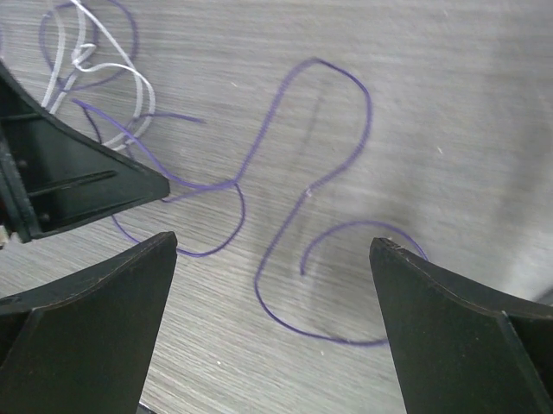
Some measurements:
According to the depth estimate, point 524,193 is 17.9 cm from the camera.
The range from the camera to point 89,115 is 28.9 cm.
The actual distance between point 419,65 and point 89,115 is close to 26.2 cm.
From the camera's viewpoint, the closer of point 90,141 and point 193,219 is point 90,141.
